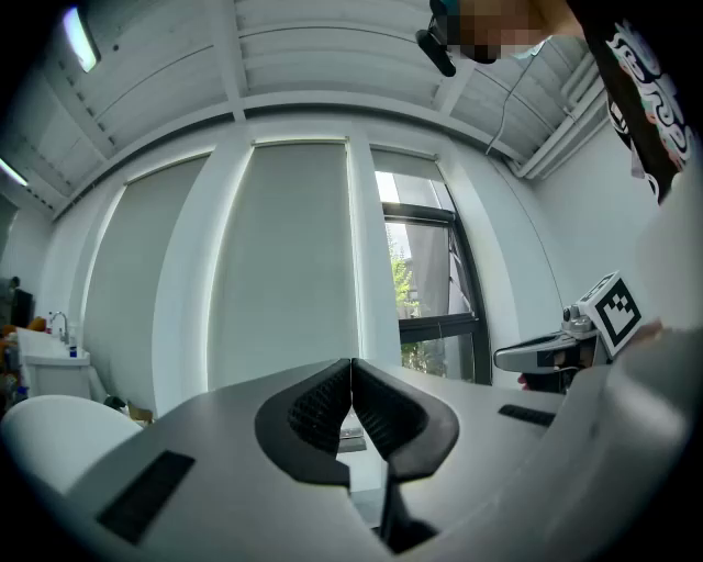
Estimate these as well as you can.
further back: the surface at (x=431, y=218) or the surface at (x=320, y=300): surface at (x=431, y=218)
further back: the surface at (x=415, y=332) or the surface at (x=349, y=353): surface at (x=415, y=332)
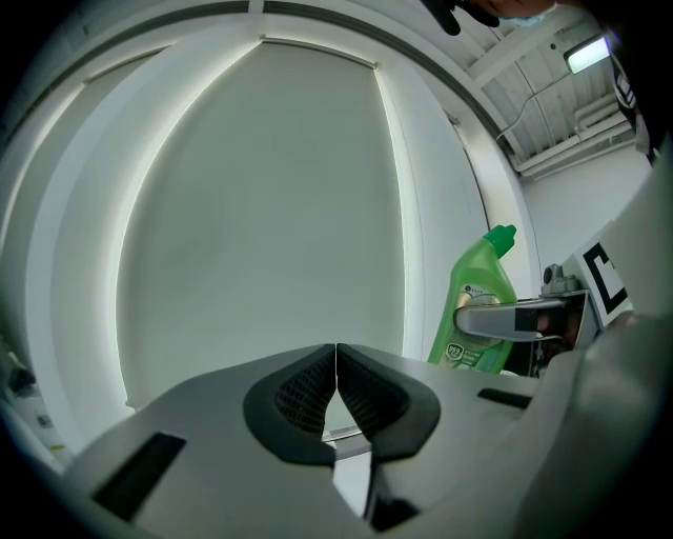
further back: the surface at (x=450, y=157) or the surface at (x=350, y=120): surface at (x=350, y=120)
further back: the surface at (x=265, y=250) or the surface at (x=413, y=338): surface at (x=413, y=338)
